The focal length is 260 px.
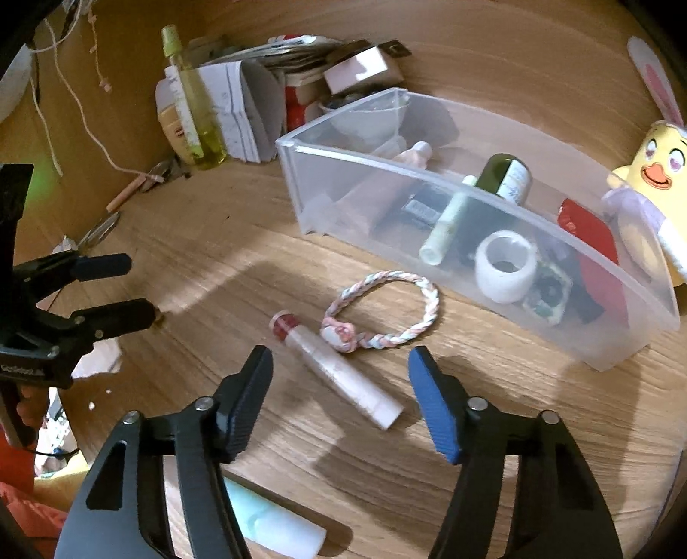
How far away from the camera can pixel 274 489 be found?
0.324 feet

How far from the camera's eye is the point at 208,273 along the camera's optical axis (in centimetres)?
18.7

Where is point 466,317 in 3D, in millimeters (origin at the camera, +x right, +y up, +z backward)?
(77, -19, -145)

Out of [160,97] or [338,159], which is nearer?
[338,159]

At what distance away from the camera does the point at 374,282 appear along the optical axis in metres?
0.163

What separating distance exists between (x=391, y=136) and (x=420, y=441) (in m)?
0.264

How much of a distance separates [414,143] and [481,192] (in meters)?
0.186

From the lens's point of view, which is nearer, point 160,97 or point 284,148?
point 284,148

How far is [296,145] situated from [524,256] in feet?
0.439

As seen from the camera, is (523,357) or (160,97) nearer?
(523,357)

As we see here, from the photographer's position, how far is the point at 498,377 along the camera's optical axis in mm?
120

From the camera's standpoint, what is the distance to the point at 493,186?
14.7 cm

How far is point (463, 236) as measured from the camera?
0.119 meters

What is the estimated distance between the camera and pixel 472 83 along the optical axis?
8.58 inches

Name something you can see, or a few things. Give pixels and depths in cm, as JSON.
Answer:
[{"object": "pink tube", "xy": [339, 370], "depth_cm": 12.1}]

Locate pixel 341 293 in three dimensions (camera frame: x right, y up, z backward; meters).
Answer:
(0.002, -0.005, -0.165)

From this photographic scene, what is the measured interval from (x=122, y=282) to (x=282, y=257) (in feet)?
0.562

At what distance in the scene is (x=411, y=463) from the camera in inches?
4.00
